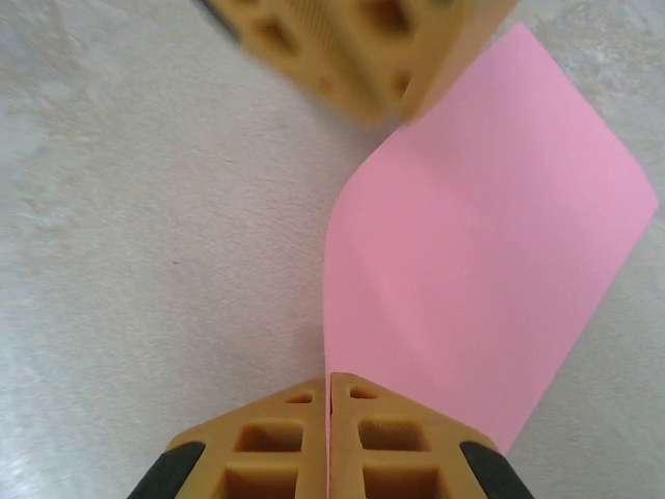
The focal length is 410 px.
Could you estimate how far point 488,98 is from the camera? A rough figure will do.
17 cm
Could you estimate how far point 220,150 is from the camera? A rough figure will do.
14 cm
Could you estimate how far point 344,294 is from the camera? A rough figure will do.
14 cm
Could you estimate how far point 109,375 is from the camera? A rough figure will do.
12 cm
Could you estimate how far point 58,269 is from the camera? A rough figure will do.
12 cm
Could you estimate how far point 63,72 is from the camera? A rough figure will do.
13 cm
